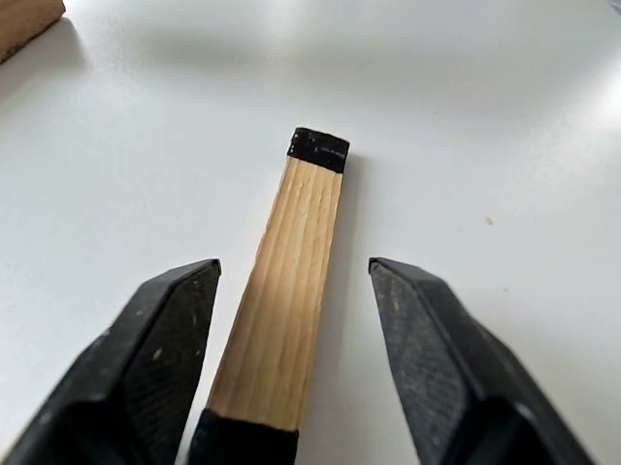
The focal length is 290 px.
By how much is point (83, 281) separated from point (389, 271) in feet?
0.349

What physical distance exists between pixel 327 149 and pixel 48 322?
0.128 meters

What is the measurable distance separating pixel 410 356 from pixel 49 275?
0.124 meters

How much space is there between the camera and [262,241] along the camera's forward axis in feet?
0.372

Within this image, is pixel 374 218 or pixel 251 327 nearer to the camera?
pixel 251 327

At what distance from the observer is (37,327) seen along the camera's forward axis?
97 millimetres

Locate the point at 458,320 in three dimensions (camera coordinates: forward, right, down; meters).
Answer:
(0.062, 0.032, 0.015)

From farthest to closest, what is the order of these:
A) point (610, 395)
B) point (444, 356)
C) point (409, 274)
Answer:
point (610, 395), point (409, 274), point (444, 356)

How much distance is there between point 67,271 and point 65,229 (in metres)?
0.020

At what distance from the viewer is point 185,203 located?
0.127m

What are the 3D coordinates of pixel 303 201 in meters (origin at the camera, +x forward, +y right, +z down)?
(0.125, 0.000, -0.021)

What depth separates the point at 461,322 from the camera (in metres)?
0.061

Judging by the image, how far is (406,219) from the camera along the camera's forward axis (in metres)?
0.136

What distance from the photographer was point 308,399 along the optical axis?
0.309ft

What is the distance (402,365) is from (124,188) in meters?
0.129

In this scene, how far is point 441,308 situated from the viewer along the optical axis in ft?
0.211

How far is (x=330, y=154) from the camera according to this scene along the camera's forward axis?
0.457ft

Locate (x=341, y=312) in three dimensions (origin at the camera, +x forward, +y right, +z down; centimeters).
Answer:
(11.1, 1.4, 2.4)

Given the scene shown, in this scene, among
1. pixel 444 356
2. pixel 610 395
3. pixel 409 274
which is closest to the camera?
pixel 444 356

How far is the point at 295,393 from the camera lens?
87 mm

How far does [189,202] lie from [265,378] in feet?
0.263
